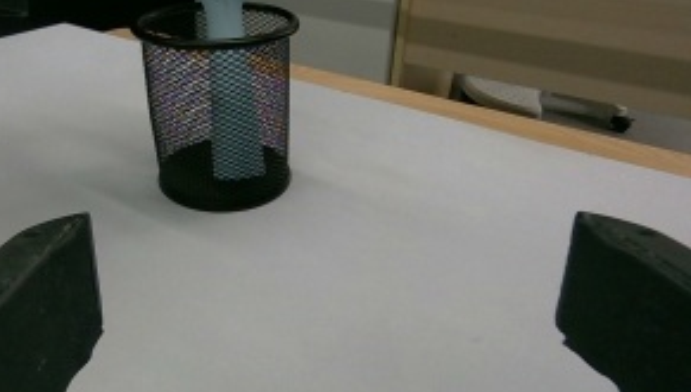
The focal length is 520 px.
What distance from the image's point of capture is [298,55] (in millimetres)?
1683

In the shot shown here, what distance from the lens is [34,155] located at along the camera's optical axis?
0.33 meters

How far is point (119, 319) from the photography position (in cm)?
21.4

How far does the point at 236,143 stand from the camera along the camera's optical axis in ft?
0.91

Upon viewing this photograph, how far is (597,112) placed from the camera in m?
2.07

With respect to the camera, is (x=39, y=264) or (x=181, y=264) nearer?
(x=39, y=264)

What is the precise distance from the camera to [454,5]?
1.43m

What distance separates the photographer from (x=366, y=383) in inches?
7.86

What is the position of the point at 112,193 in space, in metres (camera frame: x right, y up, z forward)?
(-0.141, 0.002, 0.299)

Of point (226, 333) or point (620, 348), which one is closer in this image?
point (620, 348)

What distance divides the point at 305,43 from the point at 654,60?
0.93 m

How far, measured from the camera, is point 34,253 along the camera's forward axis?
6.7cm

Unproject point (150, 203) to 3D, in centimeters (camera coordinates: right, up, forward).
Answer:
(-11.5, -0.4, 29.2)

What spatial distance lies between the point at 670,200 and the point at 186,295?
29.6 centimetres

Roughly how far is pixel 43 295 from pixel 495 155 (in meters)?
0.35

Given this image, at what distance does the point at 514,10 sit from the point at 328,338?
132.9 cm

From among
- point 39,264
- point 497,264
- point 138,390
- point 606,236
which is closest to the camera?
point 39,264

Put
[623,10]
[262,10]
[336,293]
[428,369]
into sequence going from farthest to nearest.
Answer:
[623,10] > [262,10] > [336,293] > [428,369]

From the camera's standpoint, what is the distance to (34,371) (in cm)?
6.3

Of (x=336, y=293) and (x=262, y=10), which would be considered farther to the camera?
(x=262, y=10)

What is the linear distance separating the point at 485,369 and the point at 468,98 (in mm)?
1982

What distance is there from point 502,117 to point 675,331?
43.6 cm

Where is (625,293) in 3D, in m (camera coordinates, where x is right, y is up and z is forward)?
(0.042, -0.015, 0.084)
